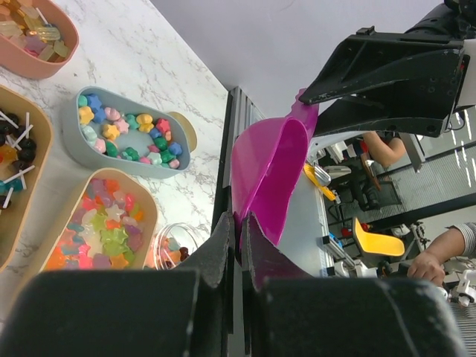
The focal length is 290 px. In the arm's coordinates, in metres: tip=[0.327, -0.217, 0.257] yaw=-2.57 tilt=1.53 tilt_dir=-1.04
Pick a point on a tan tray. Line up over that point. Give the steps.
Tan tray: at (12, 102)
Going straight down, the gripper lands at: (38, 296)
Offset right in the image ~ -0.101 m
Offset up in the image ~ 0.163 m
Image right, in the arm's axes = (cos(yaw), sin(yaw)) = (cos(-2.57), sin(-2.57)) = (-0.841, -0.541)
Image up, in the arm's axes = (-sin(yaw), cos(yaw)) = (0.541, -0.841)
Move = offset right * image right + offset up * image up = -0.101 * (-0.841, -0.541) + 0.163 * (0.541, -0.841) = (0.173, -0.082) m
New position = tip + move = (0.327, -0.217) + (0.173, -0.082) = (0.500, -0.299) m
Length of the move = sqrt(0.173**2 + (-0.082)**2) = 0.191 m
Lined up before moving (within 0.02 m)? 0.191 >= 0.02, so no
